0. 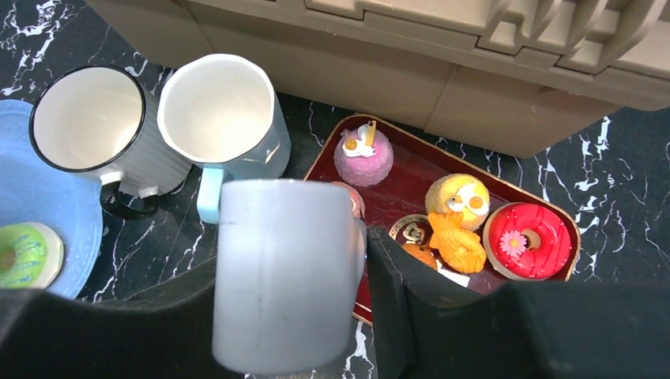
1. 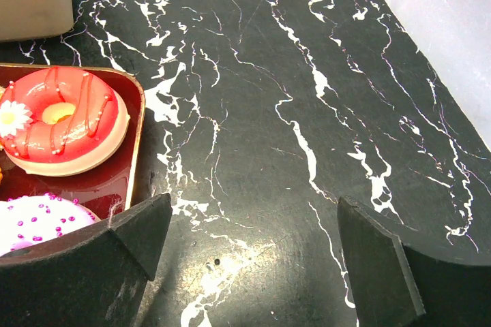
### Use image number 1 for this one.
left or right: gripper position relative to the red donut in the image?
right

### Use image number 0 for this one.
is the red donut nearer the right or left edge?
right

